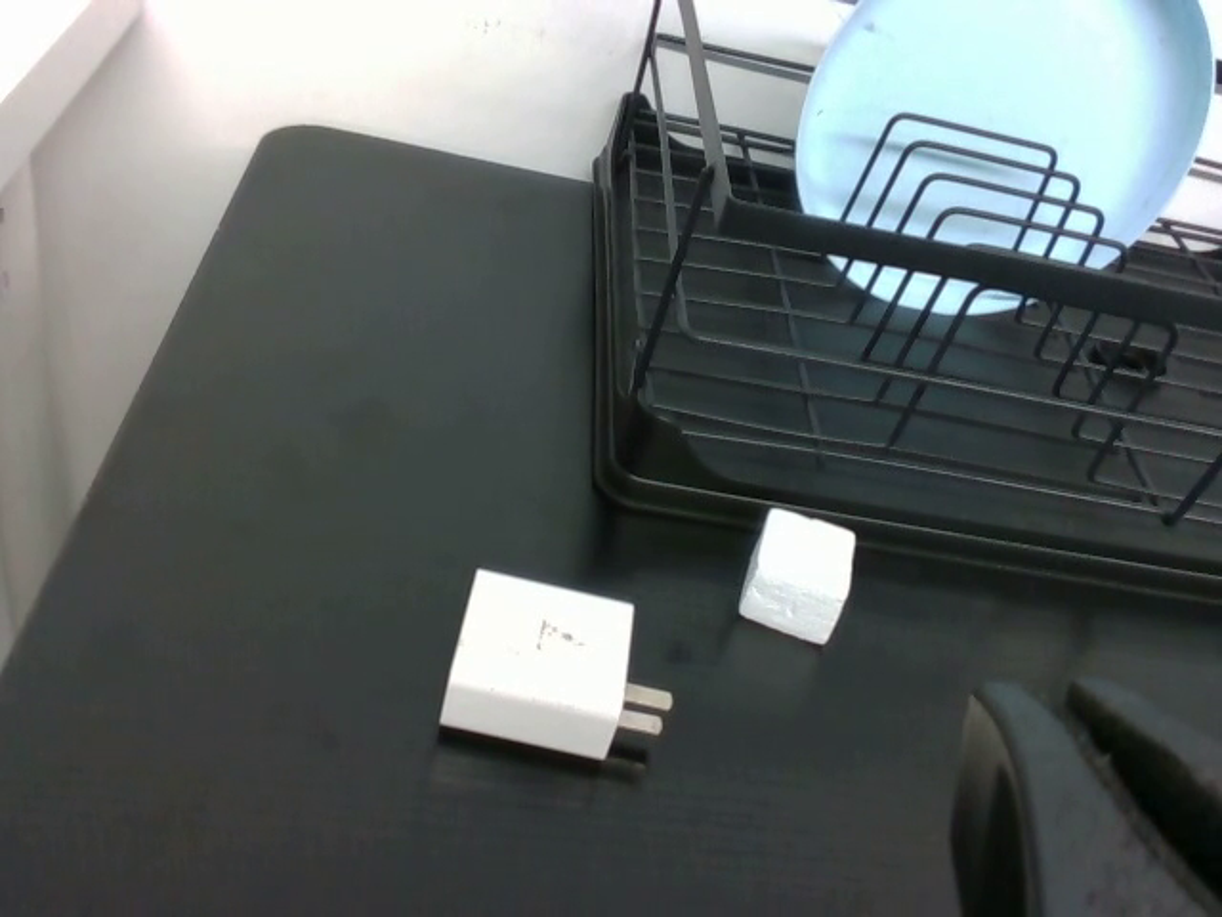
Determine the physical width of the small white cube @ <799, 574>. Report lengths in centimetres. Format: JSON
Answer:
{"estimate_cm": 4}
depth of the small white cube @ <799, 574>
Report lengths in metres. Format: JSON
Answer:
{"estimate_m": 0.44}
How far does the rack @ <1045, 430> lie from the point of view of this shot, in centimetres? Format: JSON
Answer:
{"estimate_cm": 58}
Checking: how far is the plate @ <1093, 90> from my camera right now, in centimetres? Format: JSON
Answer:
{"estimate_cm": 62}
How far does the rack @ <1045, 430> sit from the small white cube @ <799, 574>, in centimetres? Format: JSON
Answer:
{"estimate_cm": 21}
